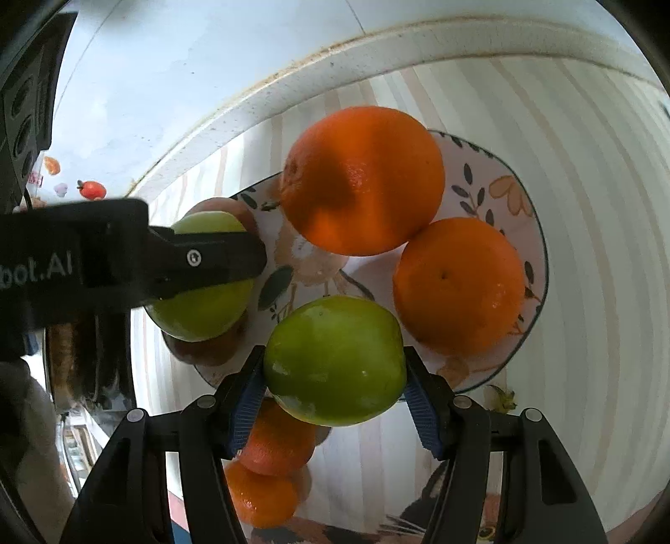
camera range to the plate located at 519,196: 107 mm.
the spot at pixel 341,251 z-depth: 125 mm.
camera range to the spot at pixel 243,357: 183 mm.
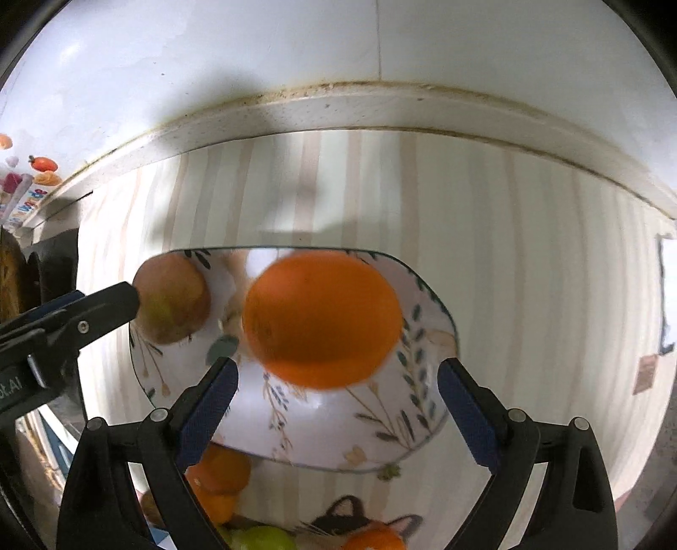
camera range to the plate located at 322,432: 176 mm.
the apple located at 174,305 z-depth: 146 mm.
camera range to the orange located at 322,317: 110 mm.
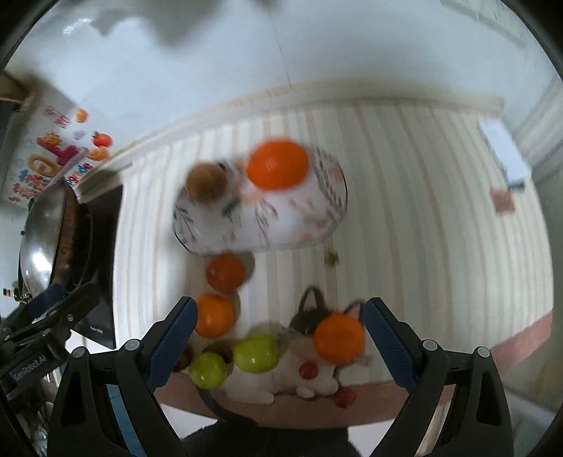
camera range to the striped counter located at 422,211: 273 mm.
the brown apple located at 206,183 z-depth: 292 mm.
camera range to the cat-print mat located at 306,383: 254 mm.
